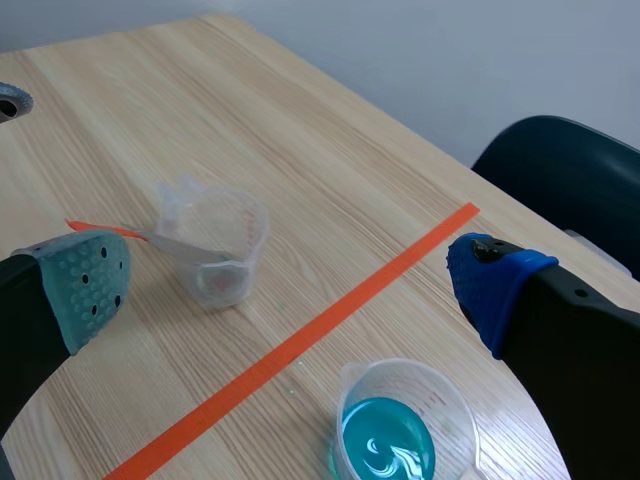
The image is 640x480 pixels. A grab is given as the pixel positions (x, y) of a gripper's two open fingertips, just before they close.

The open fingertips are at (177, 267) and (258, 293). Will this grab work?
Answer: Yes

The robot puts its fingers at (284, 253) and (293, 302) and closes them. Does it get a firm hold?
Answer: No

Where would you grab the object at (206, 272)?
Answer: [[176, 268], [268, 280]]

